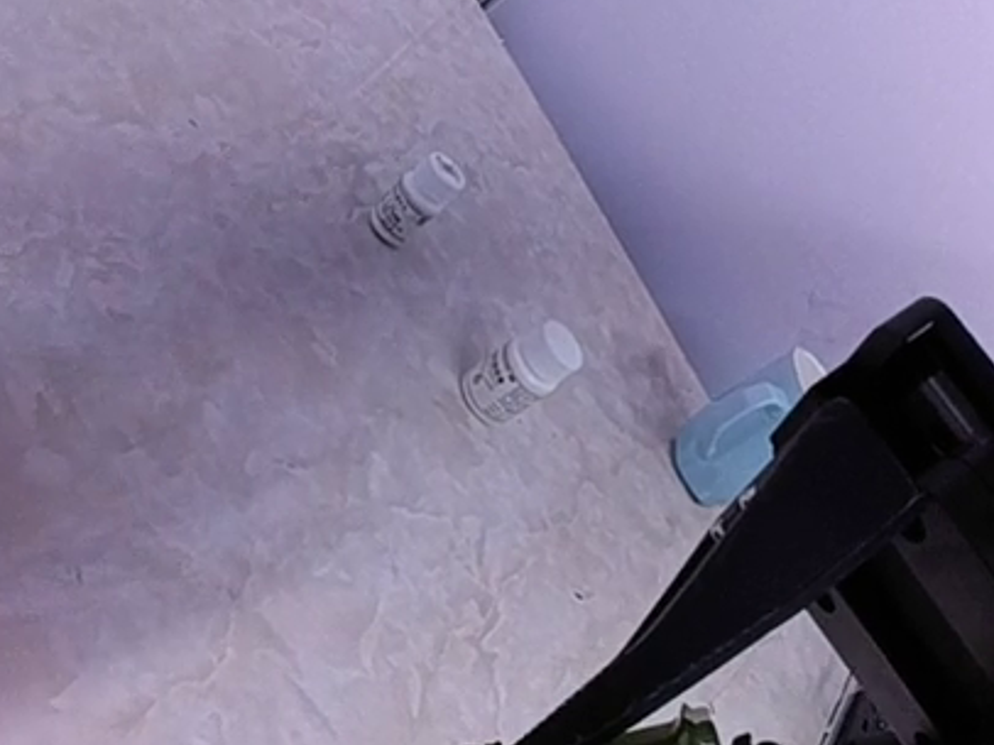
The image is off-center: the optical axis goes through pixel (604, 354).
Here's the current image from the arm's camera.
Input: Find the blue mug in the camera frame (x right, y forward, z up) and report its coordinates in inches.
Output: 3.2, 22.4, -2.3
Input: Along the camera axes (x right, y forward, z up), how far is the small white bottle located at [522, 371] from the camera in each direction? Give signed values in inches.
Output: -1.6, 17.0, -0.3
